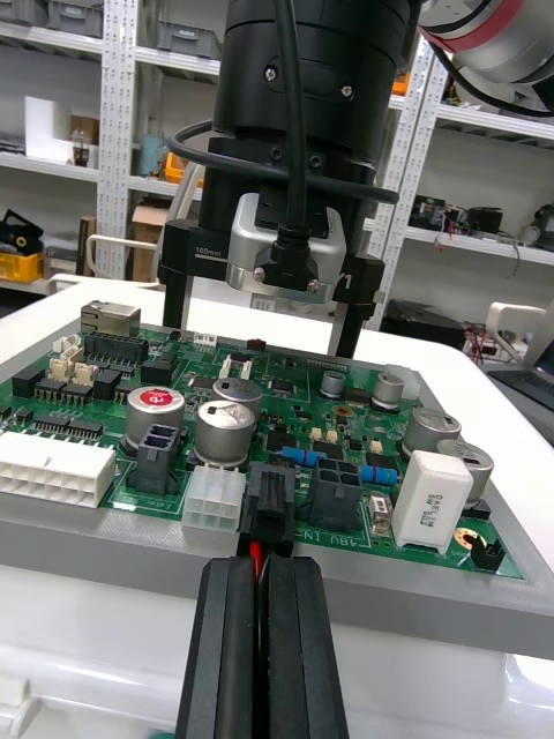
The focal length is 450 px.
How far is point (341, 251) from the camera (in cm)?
14.7
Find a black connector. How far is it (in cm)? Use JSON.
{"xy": [337, 500], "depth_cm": 11.9}
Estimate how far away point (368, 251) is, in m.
2.437
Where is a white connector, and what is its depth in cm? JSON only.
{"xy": [215, 505], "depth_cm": 11.3}
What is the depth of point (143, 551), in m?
0.108
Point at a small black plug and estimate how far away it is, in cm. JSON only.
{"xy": [269, 507], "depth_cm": 11.4}
